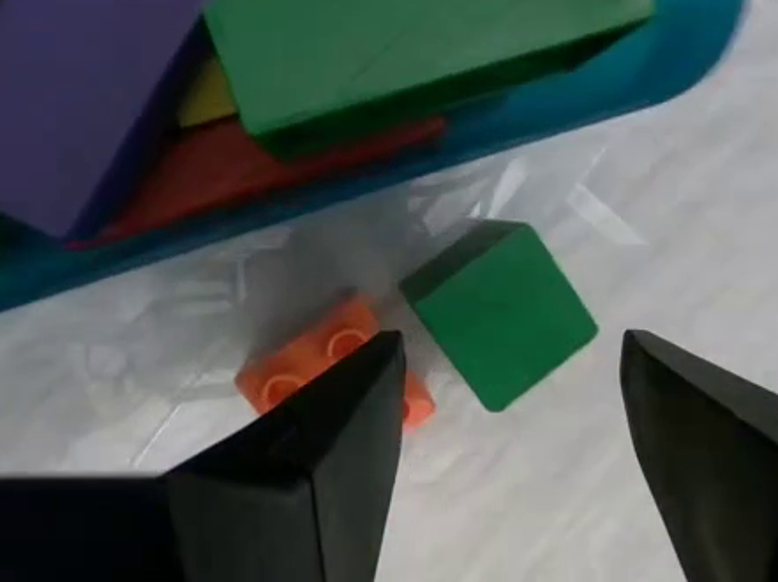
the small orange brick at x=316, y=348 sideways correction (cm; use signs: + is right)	-4.1
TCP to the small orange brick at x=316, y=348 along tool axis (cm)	2.3
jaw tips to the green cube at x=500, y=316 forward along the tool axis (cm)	1.9
